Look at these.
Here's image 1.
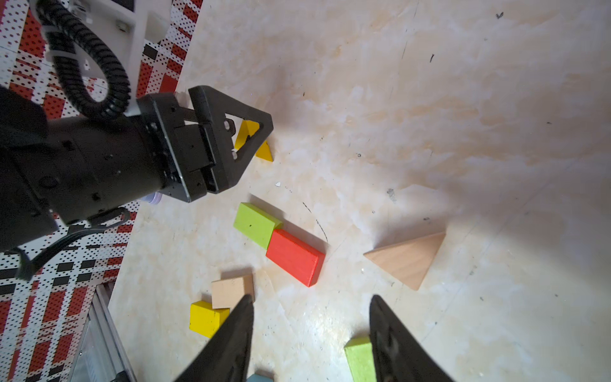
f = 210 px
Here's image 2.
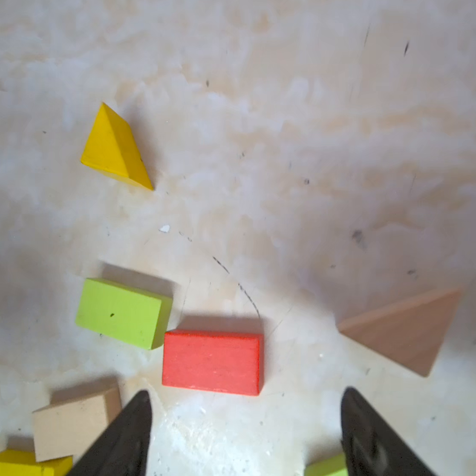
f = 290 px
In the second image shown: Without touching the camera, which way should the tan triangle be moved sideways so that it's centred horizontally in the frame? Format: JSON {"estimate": "left"}
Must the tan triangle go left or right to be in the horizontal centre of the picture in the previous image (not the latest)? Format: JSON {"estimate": "left"}
